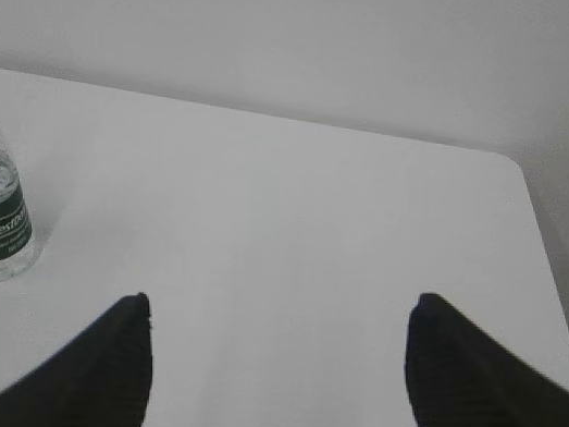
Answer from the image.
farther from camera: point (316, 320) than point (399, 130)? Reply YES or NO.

NO

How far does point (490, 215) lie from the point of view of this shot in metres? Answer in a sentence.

It's about 0.541 m away.

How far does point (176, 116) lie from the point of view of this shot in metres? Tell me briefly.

Approximately 0.599 m.

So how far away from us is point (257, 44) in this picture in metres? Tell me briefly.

Somewhere near 0.587 m.

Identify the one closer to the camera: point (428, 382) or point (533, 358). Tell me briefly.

Going with point (428, 382).

